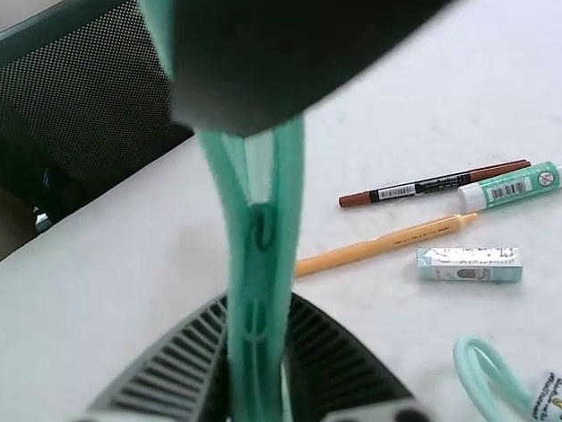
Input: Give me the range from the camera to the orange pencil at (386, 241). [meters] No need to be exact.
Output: roughly 0.29 meters
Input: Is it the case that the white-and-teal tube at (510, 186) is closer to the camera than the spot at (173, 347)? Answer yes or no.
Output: no
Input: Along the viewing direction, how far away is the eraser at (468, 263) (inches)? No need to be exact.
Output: roughly 10 inches
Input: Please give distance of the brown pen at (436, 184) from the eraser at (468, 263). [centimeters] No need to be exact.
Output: roughly 8 centimeters
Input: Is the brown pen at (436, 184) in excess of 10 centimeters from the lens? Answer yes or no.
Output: yes
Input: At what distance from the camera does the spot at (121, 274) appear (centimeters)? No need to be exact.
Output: roughly 38 centimeters
